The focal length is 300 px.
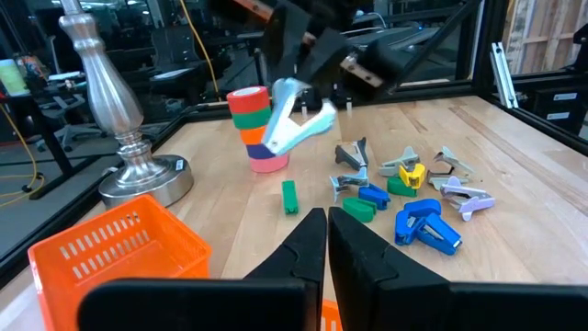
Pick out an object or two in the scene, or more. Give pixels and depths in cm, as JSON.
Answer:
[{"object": "deep blue stapler", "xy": [424, 227], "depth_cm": 29.5}]

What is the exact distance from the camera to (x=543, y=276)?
0.802 feet

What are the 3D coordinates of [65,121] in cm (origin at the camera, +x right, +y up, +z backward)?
(-277.8, 56.4, -353.8)

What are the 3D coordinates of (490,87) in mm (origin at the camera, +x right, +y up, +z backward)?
(432, 181, -659)

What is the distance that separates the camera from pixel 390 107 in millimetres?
669

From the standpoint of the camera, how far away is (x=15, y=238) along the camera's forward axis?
74.43 inches

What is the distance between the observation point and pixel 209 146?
59.1 centimetres

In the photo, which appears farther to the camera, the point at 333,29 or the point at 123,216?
the point at 123,216

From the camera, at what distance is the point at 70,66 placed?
3309 mm

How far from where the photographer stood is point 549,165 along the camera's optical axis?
38.7 cm

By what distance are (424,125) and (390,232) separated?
0.316 m

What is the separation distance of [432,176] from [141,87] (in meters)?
2.058

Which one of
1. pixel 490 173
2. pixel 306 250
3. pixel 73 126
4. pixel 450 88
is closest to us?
pixel 306 250

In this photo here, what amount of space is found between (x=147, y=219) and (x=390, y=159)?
0.341 m

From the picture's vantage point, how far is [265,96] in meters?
0.417

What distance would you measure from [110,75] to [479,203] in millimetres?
455

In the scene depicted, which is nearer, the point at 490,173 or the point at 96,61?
the point at 96,61

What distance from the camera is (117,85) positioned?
1.219 feet
